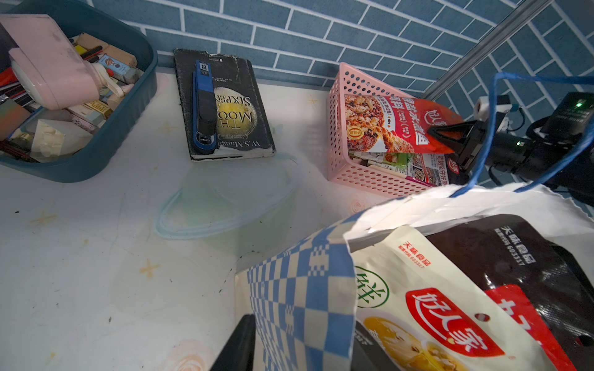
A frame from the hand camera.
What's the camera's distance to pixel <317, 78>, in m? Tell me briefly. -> Pixel <317, 78> has a depth from the camera of 0.533 m.
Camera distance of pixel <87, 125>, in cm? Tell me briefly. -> The estimated depth of pixel <87, 125> from the camera is 28.2 cm.
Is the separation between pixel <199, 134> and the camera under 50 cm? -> Yes
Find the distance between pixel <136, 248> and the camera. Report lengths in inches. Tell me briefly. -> The z-distance from the camera to pixel <136, 248> is 11.0 in.
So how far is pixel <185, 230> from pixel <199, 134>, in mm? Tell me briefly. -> The distance from pixel <185, 230> to pixel <199, 134> is 138 mm.
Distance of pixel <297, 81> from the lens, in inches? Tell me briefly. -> The depth of pixel <297, 81> is 20.6 in.
